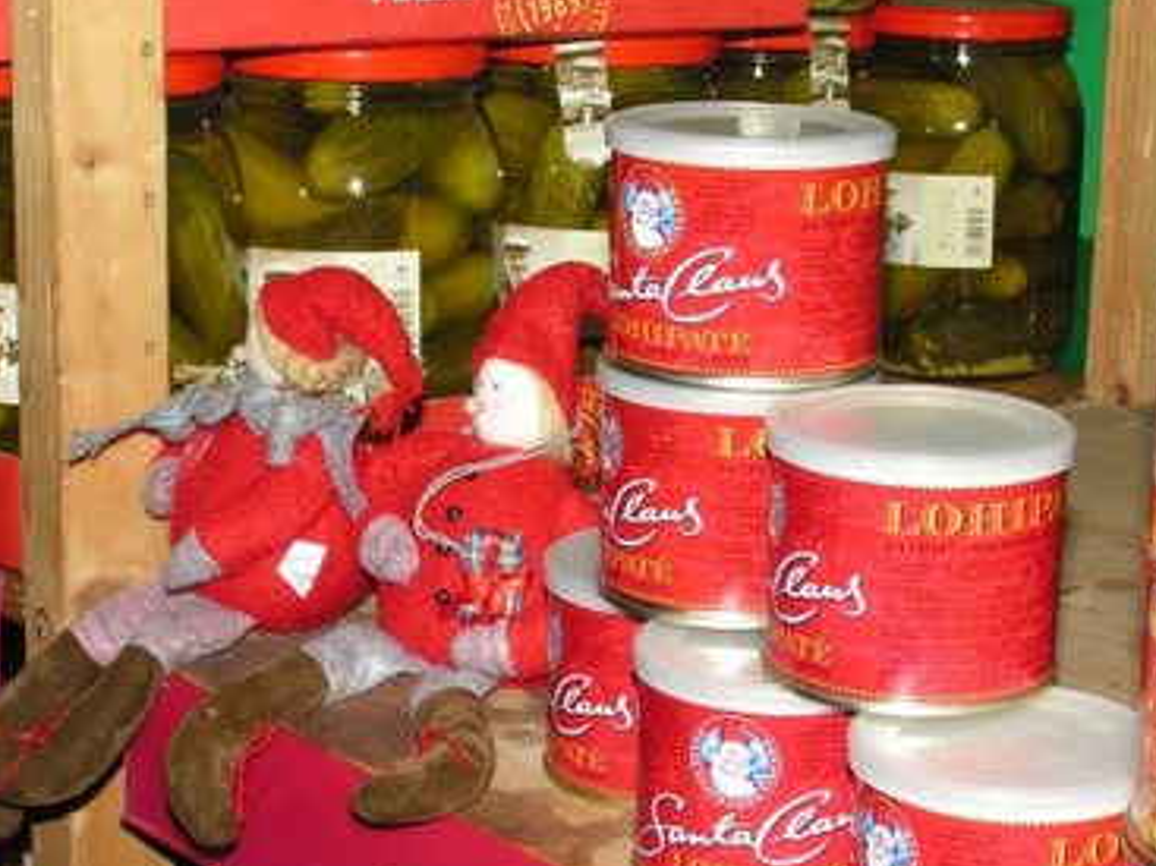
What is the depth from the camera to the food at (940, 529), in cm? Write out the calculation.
Edges: (920, 384), (920, 713)
Real span across the line of sight: about 8.2 cm
Apparent span = 713 - 384 = 329 px
Focal length: about 2680 px
Distance from the camera = focal length * real span / apparent span = 2680 * 8.2 / 329 = 66.8 cm
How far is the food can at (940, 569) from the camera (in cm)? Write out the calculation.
Edges: (921, 384), (921, 713)
Real span across the line of sight: about 8.2 cm
Apparent span = 713 - 384 = 329 px
Distance from the camera = focal length * real span / apparent span = 2680 * 8.2 / 329 = 66.8 cm
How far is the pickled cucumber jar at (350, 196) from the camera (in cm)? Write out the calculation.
Edges: (432, 43), (432, 394)
Real span across the line of sight: about 13.9 cm
Apparent span = 394 - 43 = 351 px
Distance from the camera = focal length * real span / apparent span = 2680 * 13.9 / 351 = 106.1 cm
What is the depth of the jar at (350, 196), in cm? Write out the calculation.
Edges: (432, 43), (432, 394)
Real span across the line of sight: about 13.9 cm
Apparent span = 394 - 43 = 351 px
Distance from the camera = focal length * real span / apparent span = 2680 * 13.9 / 351 = 106.1 cm
